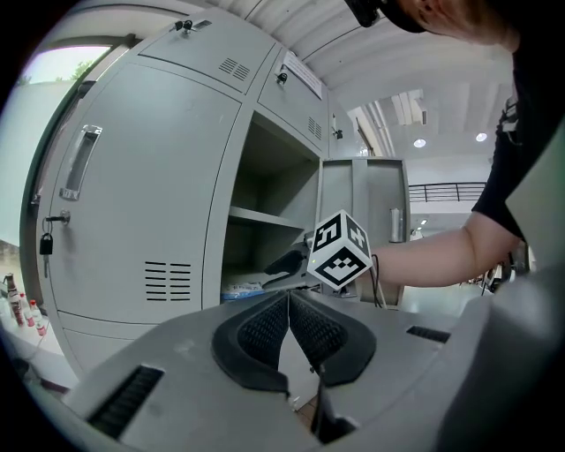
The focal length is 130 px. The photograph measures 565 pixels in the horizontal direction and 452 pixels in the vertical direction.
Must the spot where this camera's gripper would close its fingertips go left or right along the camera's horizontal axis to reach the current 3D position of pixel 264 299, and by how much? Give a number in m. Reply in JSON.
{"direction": "left", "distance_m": 0.022}

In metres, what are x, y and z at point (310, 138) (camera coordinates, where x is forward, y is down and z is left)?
(0.359, -0.266, -0.080)

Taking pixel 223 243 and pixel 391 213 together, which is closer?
pixel 223 243

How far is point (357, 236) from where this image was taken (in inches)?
6.61

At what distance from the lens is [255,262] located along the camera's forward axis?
0.62 meters

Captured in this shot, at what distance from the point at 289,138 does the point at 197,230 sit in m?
0.31

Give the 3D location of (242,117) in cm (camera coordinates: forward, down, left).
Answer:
(21.6, -21.4, 8.3)

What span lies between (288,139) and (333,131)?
28.2 cm

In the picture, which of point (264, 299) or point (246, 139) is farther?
point (246, 139)

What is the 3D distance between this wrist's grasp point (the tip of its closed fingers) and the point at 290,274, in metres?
0.12

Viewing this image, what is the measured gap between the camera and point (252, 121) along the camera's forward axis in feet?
0.84

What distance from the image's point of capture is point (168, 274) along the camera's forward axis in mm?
149

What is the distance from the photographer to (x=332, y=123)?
1.509 ft

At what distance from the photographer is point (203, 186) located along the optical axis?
18.3cm

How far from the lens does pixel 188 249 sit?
0.559ft

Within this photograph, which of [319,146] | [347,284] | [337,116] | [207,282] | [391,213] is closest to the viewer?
[207,282]

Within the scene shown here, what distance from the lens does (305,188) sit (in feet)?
1.49

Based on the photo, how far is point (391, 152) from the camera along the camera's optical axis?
13.890ft

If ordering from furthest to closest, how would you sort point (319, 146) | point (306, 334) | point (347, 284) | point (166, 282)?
point (319, 146)
point (347, 284)
point (166, 282)
point (306, 334)

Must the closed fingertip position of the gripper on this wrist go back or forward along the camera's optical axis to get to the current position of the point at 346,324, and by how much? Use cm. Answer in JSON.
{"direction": "back", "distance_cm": 5.6}

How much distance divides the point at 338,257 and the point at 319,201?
0.835 ft

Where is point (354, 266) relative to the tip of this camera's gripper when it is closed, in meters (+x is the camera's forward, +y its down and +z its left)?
(0.047, -0.001, -0.083)

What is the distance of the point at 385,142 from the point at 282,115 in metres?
6.12

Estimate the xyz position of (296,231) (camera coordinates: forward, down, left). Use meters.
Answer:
(0.456, 0.021, -0.042)

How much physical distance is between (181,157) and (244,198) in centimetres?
47.9

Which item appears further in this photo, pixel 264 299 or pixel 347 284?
pixel 347 284

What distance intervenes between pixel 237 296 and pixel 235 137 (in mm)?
340
